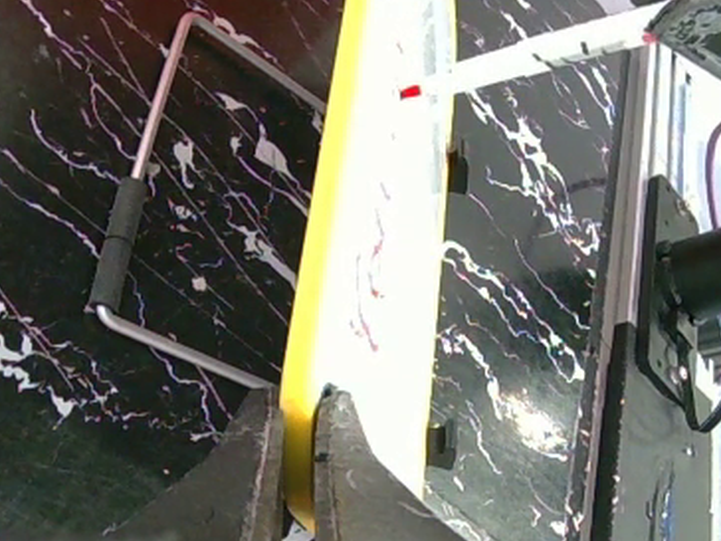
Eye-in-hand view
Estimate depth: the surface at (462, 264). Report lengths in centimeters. Around 43.4 centimeters.
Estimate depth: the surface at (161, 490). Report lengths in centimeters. It's roughly 9.4 centimeters from the lens.
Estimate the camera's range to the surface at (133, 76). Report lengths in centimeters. Its depth is about 31.0 centimeters.
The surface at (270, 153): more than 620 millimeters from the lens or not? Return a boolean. False
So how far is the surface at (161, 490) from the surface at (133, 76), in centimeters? About 24.9 centimeters, straight-line.
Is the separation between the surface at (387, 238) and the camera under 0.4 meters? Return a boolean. True
